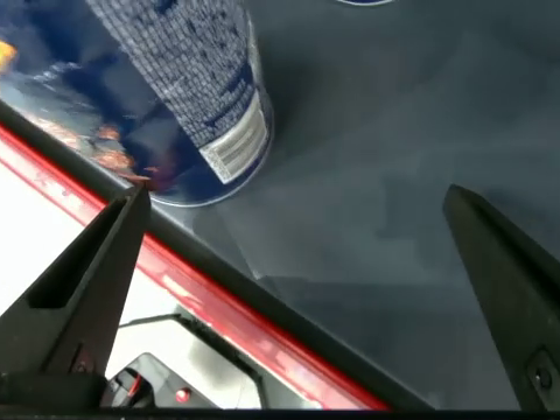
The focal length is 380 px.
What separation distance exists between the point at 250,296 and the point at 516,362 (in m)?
0.086

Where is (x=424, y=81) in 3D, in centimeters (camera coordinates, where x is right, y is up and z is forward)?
(5.7, 5.1, 15.4)

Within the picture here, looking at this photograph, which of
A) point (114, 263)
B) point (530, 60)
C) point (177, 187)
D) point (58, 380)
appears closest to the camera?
point (58, 380)

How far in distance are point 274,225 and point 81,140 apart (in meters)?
0.075

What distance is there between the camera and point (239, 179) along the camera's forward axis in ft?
0.470

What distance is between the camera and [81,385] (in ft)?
0.201

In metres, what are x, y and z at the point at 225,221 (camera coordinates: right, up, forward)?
(-0.021, -0.004, 0.147)

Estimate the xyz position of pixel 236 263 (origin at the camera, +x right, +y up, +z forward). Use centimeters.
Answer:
(-1.7, -2.0, 14.4)

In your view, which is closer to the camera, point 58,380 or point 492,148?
point 58,380

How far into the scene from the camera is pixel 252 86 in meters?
0.108

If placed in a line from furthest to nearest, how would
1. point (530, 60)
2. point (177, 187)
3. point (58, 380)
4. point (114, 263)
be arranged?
point (530, 60) → point (177, 187) → point (114, 263) → point (58, 380)

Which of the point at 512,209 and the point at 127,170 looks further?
the point at 512,209

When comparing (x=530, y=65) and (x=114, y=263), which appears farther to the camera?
(x=530, y=65)

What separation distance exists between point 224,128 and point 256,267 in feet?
0.188

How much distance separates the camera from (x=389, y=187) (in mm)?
146

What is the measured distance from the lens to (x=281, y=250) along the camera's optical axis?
5.66 inches

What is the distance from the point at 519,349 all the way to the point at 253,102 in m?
0.092

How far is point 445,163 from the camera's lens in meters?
0.147

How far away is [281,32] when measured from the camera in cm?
16.1

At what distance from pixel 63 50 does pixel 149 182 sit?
6.3cm

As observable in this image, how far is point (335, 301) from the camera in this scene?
13.9 centimetres

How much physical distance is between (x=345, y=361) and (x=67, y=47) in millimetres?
125

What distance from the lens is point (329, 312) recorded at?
0.138 meters
